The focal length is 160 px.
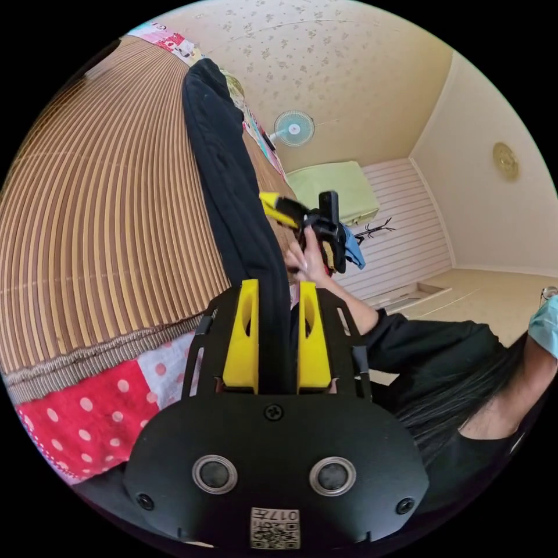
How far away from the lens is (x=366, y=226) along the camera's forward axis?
263.9 cm

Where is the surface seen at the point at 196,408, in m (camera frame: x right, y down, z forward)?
(-0.031, 0.045, 0.045)

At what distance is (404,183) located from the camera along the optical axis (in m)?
2.351

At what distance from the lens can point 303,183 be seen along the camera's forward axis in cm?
239.1

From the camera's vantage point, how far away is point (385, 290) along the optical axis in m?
2.872

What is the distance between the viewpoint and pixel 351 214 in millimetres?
2356

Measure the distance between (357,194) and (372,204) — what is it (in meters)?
0.312

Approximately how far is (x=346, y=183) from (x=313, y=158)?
2.239ft

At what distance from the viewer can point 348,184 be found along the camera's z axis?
2309 mm

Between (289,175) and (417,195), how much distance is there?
101.19 inches

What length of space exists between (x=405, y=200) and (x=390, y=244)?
0.984 meters

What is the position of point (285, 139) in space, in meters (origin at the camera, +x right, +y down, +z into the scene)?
(0.022, -1.451, 1.247)

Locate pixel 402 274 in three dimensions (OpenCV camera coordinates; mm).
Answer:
(2322, -211, 2694)

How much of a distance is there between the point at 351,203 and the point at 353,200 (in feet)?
0.272

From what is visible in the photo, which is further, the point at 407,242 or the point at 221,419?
the point at 407,242

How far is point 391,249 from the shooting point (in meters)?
2.691

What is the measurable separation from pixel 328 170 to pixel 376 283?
2.277 m

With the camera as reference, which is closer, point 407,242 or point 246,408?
point 246,408

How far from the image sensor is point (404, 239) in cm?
257.0

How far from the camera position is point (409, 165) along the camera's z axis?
7.252ft
